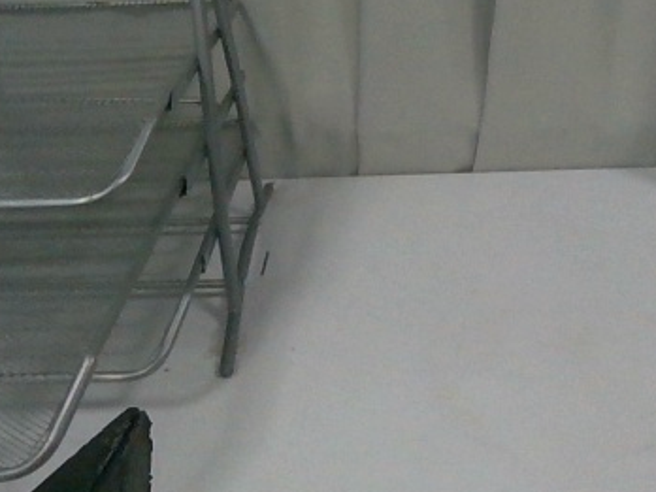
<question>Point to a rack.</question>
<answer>(221,236)</answer>
